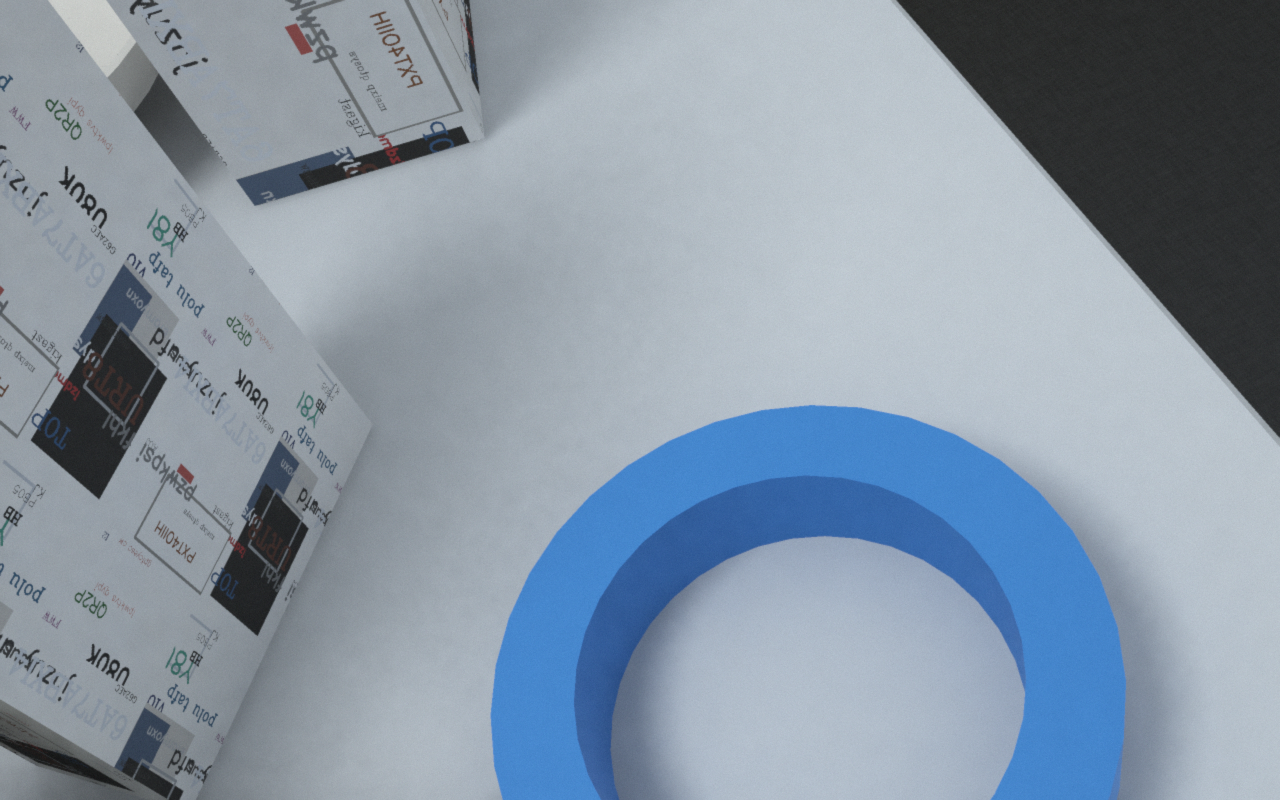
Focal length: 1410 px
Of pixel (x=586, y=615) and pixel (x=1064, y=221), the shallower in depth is pixel (x=586, y=615).
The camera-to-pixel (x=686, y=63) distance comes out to 35.8 cm.
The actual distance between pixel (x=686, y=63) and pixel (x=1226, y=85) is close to 99.8 cm.
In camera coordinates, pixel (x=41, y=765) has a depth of 28.8 cm.
